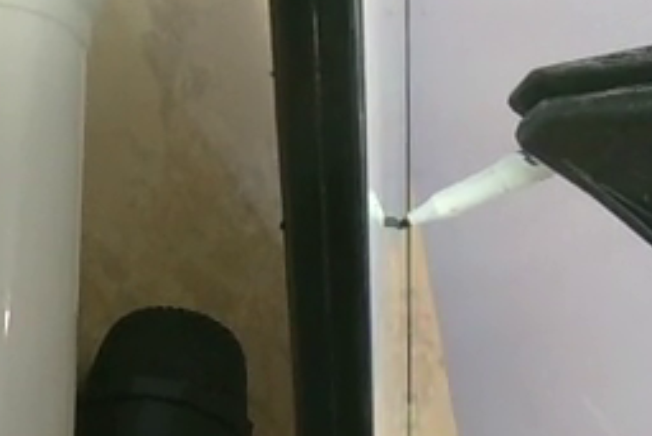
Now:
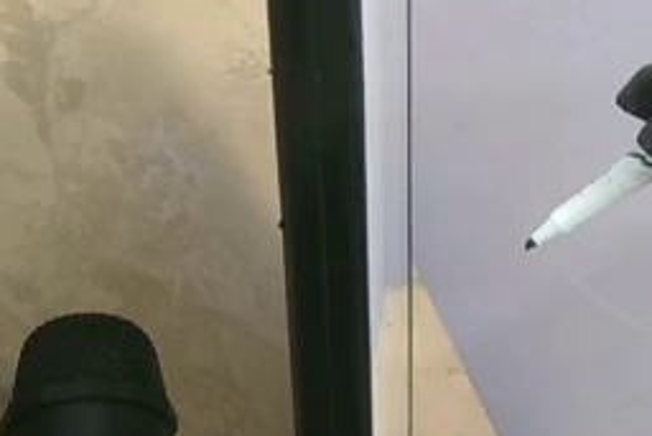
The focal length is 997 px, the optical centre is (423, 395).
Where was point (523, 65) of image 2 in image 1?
hidden
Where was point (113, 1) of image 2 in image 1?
[250, 5]
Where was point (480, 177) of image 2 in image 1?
[524, 277]
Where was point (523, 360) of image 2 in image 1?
out of view
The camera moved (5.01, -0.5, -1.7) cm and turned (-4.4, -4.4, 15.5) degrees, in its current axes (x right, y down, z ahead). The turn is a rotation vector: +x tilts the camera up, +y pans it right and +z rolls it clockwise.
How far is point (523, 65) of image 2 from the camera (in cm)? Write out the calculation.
Match in image 1: hidden, so can't triangulate
Estimated depth ~ 65.6 cm
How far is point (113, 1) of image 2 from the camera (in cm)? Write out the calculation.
Match in image 1: (250, 5)
Lens distortion: small
Corrected for the turn = (250, 5) rotated by (4.4, 4.4, -15.5) degrees = (213, -27)
Parallax in x = 213 - 113 = 100 px
Pixels from centre = 213 - 423 = -210 px
Depth = (focal length * move right - pixels from centre * move ahead) / parallax = (997 * 5.01 - (-210) * (-1.7)) / 100 = (4994.97 - 357) / 100 = 4637.97 / 100 = 46.4 cm
